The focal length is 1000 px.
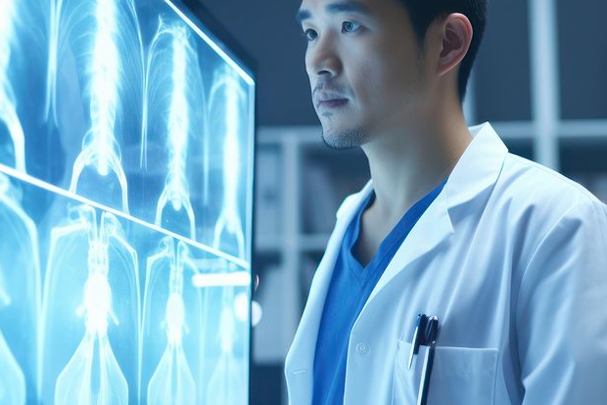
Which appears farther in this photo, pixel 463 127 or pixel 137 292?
pixel 463 127

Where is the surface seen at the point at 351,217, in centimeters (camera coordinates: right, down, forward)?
(6, 2, 133)

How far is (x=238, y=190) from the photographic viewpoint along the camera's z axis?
1245mm

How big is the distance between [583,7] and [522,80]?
32 cm

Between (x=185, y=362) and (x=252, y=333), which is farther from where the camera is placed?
(x=252, y=333)

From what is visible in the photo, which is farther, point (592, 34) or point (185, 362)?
point (592, 34)

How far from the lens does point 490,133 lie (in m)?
1.24

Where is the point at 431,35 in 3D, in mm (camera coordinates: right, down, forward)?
(155, -203, 1210)

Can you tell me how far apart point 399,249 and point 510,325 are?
0.17 metres

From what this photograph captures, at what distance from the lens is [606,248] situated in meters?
0.96

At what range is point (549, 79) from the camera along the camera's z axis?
291 cm

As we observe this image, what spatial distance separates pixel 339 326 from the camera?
1223 millimetres

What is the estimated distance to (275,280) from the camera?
293 cm

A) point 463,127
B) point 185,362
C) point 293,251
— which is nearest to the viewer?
point 185,362

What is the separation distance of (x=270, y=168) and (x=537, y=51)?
868 mm

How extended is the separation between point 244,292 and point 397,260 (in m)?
0.24

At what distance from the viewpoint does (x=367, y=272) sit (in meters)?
1.20

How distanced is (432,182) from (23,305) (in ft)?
2.05

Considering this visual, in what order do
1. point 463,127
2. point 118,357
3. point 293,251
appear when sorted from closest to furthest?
point 118,357
point 463,127
point 293,251

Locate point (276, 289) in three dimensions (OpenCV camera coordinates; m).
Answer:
(-0.08, 0.25, 2.92)

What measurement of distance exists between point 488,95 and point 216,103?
2.16 meters

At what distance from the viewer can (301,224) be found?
9.80ft

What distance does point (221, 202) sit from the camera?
1.17 m
